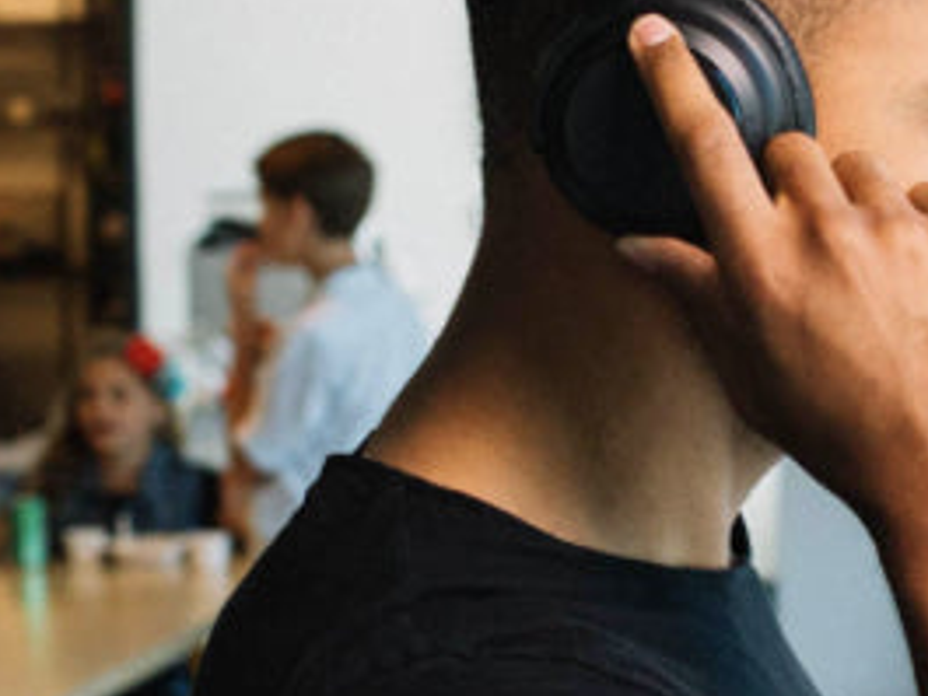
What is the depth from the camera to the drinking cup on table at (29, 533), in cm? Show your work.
Edge pixels: (31, 494), (32, 573)
Physical span across the line of sight ≈ 17.2 cm
Span in pixels = √((32 - 31)² + (573 - 494)²) = 79 px
Focal length ≈ 3040 px
Depth = focal length × physical span / span in pixels = 3040 × 17.2 / 79 = 661.9 cm
